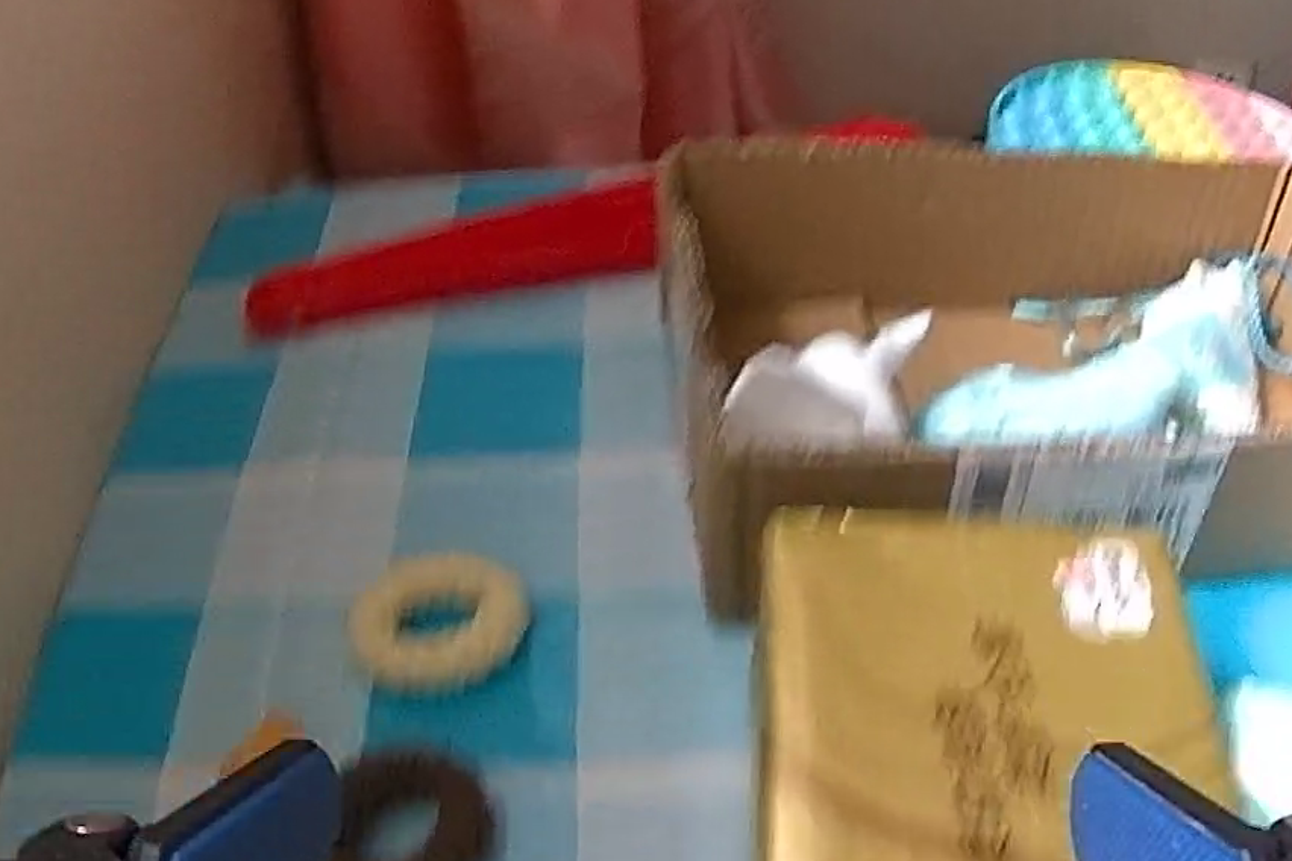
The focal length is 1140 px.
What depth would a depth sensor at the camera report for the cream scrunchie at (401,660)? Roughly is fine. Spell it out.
Twenty-eight centimetres.
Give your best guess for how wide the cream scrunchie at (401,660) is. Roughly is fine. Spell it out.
Five centimetres.
